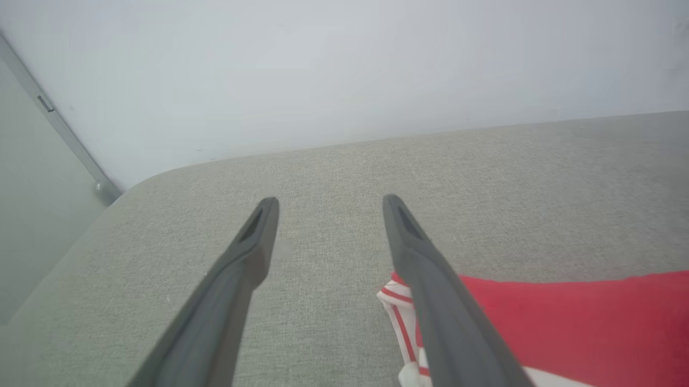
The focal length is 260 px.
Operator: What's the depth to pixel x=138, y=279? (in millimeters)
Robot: 254
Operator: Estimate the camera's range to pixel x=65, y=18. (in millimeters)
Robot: 458
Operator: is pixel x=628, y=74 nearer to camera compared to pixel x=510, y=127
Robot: No
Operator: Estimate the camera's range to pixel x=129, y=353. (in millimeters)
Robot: 196
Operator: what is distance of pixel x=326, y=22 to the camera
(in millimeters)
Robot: 483
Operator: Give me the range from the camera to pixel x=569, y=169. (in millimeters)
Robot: 306
